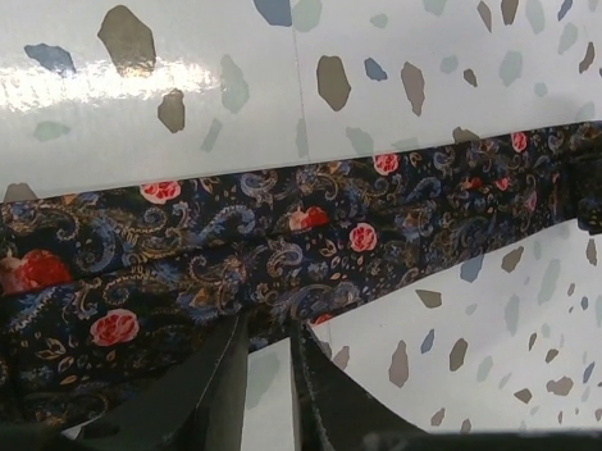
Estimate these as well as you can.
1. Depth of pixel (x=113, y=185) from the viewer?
138 millimetres
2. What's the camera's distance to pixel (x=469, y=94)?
220 millimetres
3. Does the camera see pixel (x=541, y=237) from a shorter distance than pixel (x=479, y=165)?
no
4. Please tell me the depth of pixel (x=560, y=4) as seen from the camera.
253 millimetres
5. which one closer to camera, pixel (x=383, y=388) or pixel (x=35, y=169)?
pixel (x=35, y=169)
